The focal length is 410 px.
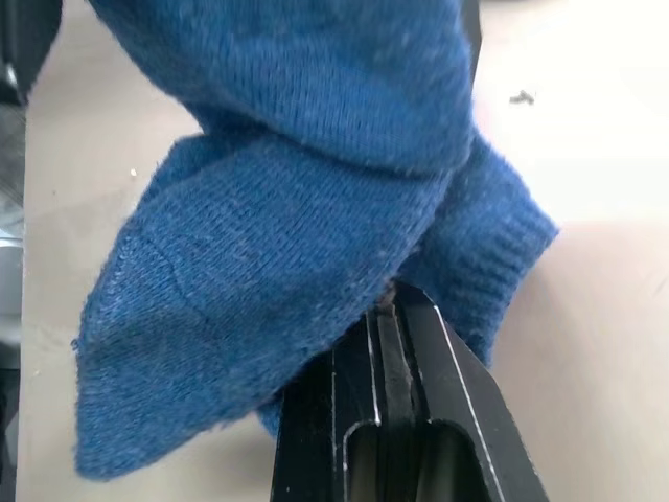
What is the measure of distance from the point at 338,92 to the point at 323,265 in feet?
0.087

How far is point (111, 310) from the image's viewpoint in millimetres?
62

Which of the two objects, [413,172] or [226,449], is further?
[226,449]

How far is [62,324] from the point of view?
0.123 metres

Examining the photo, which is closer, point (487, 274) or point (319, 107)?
point (319, 107)

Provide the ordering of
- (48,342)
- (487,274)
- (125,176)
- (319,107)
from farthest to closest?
(125,176)
(48,342)
(487,274)
(319,107)

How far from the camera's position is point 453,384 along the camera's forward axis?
6.1 cm

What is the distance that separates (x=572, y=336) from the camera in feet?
0.327

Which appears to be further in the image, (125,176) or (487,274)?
(125,176)

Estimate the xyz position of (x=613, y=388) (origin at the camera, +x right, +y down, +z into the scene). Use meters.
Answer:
(0.067, 0.032, 0.095)

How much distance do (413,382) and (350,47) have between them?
0.168ft

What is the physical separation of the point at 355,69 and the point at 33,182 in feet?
0.482

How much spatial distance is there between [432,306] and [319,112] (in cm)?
4.0

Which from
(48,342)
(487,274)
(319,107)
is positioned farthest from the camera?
(48,342)

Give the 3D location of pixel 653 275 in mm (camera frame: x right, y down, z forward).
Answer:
(85, 7, 106)

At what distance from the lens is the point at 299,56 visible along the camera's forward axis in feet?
0.200

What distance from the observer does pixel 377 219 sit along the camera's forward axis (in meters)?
0.066

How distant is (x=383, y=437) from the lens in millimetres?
57

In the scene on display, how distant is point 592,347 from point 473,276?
0.036 metres

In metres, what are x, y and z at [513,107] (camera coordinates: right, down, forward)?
(0.065, -0.050, 0.142)

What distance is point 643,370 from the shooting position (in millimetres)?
96

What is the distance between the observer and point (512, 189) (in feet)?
0.328
